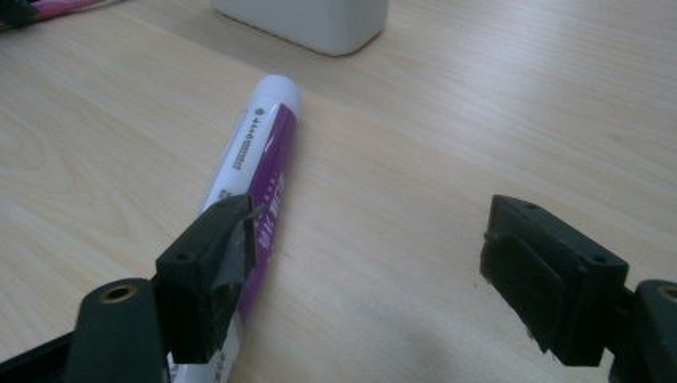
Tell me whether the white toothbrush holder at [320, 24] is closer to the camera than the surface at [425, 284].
No
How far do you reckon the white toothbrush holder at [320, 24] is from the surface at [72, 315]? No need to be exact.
Roughly 207 mm
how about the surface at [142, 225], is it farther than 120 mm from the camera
Yes
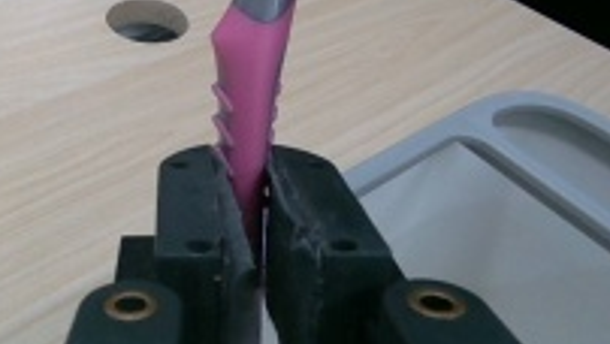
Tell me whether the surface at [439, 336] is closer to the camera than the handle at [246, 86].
Yes
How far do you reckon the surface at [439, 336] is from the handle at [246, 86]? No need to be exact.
Roughly 44 mm
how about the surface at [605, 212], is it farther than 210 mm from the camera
No
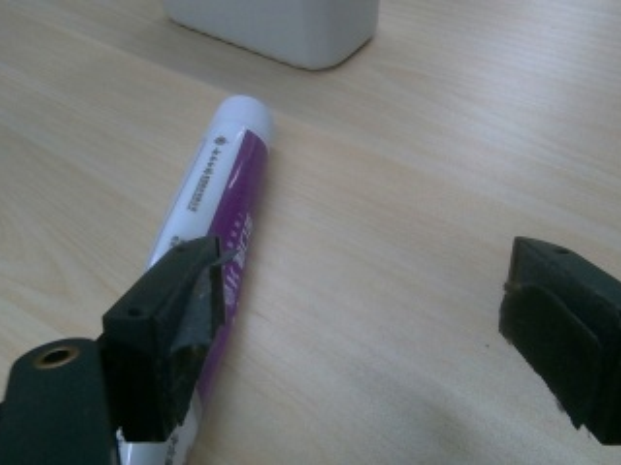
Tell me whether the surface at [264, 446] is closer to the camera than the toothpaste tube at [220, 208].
Yes
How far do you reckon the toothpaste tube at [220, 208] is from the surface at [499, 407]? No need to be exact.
Roughly 113 mm
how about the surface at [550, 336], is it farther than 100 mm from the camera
No
